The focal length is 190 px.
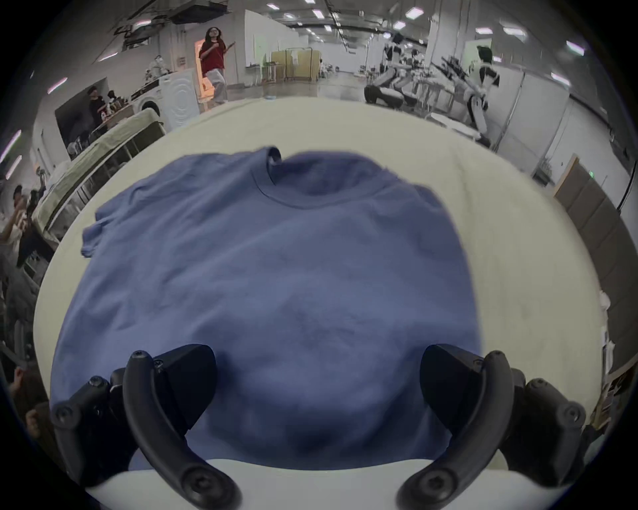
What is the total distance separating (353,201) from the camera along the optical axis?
0.607 ft

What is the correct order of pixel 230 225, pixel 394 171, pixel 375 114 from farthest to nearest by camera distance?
pixel 375 114
pixel 394 171
pixel 230 225

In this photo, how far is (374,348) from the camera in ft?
0.380

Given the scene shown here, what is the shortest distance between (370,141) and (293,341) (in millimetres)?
330

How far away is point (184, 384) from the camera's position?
71mm

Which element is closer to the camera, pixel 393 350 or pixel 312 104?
pixel 393 350

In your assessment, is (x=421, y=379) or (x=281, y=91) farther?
(x=281, y=91)

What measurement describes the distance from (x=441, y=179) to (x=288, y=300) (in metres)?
0.272

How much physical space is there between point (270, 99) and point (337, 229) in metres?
0.709

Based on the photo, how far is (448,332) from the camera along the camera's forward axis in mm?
121

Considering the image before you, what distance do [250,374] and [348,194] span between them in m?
0.172

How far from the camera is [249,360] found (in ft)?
0.360

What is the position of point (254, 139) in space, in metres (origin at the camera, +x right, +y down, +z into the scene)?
(-0.112, -0.201, 0.275)

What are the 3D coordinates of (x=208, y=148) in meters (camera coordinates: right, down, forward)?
(-0.198, -0.192, 0.264)

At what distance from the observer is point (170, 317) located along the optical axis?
0.401ft

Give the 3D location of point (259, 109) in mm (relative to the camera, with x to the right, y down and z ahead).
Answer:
(-180, -440, 437)

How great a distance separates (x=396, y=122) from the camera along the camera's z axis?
1.369ft

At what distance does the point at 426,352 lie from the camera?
0.343ft

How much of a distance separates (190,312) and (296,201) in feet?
0.471

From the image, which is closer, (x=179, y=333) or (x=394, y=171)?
(x=179, y=333)

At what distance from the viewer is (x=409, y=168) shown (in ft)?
0.786

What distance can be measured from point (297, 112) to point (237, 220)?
40.5 centimetres

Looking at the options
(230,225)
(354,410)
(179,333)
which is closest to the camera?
(354,410)
